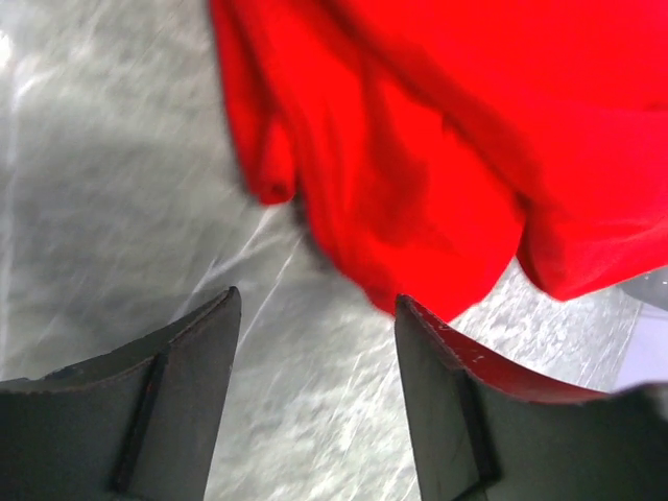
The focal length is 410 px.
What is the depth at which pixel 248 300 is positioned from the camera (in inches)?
6.30

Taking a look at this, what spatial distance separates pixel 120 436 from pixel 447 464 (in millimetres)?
61

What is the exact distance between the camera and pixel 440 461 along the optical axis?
0.280ft

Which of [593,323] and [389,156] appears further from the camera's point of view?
[593,323]

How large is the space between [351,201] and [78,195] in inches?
3.26

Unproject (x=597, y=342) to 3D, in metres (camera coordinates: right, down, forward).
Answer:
(0.345, 0.117, 0.526)

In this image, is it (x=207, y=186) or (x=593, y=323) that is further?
(x=593, y=323)

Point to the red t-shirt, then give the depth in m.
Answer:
[418, 157], 0.129 m

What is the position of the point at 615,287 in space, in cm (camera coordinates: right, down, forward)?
(35.9, 4.4, 51.4)

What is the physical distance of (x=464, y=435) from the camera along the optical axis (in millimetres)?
70

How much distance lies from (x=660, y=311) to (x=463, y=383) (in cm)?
78.7

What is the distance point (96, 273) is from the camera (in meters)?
0.122

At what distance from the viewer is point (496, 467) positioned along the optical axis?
0.061 meters

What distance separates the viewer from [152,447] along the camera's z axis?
79 mm

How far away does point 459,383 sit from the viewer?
74mm

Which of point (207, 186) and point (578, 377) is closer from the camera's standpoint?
point (207, 186)

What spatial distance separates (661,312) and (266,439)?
29.29 inches

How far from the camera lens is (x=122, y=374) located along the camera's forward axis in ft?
0.241
